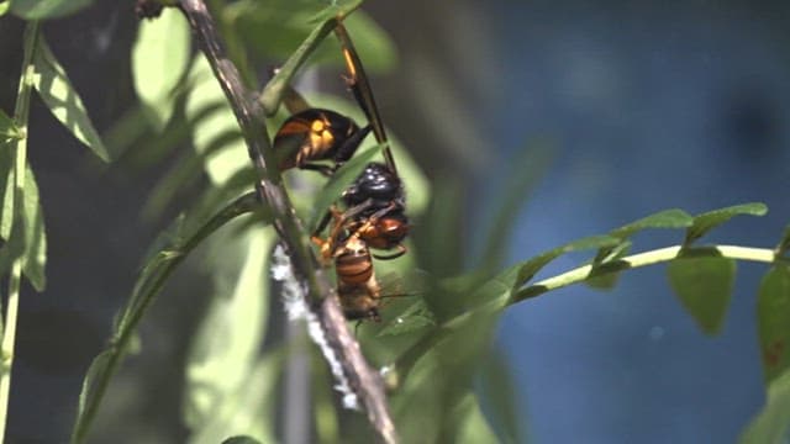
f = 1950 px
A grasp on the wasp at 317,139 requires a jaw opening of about 0.8 cm.
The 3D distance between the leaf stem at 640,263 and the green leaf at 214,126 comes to 7.3 cm.
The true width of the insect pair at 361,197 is 1.4 cm.
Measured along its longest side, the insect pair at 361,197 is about 3.4 cm.
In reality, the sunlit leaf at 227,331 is 0.9 cm wide.
